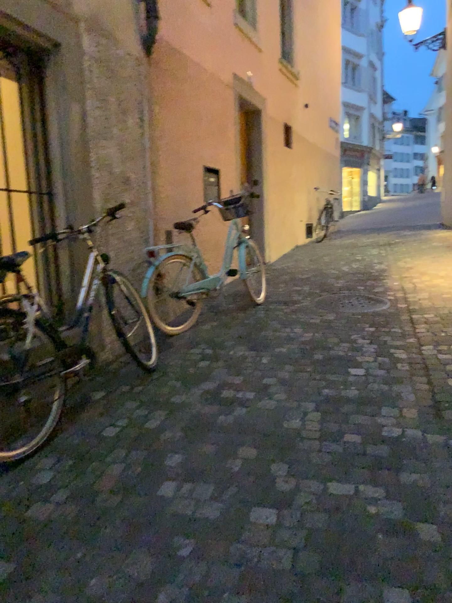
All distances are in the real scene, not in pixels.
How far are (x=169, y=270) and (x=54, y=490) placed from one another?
89.6 inches

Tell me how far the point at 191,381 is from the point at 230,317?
1.40 meters

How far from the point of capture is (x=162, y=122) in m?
4.31

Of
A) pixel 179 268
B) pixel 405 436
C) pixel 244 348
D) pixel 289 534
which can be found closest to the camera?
pixel 289 534

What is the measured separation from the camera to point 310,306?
181 inches

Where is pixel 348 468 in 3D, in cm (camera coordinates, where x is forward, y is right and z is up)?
(208, 51, -72)

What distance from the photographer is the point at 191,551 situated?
168 centimetres

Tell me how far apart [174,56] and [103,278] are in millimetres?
2461

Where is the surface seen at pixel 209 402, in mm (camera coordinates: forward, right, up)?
(2754, -85, -595)

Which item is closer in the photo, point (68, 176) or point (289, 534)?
point (289, 534)

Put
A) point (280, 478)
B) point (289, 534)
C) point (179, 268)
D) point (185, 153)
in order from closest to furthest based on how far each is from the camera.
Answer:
1. point (289, 534)
2. point (280, 478)
3. point (179, 268)
4. point (185, 153)

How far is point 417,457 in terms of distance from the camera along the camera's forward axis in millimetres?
2115

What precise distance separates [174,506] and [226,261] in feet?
9.12

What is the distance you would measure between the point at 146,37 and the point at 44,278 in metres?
2.19

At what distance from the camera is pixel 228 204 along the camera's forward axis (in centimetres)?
485

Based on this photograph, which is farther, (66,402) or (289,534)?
(66,402)

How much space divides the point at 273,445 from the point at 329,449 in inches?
10.1

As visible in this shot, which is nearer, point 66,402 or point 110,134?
point 66,402

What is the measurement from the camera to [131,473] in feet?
7.06

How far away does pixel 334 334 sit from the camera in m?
3.80

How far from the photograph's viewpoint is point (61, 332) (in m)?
3.06

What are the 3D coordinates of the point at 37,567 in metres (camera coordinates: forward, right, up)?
(1.66, -0.62, -0.91)

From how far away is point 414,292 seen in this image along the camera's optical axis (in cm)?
488
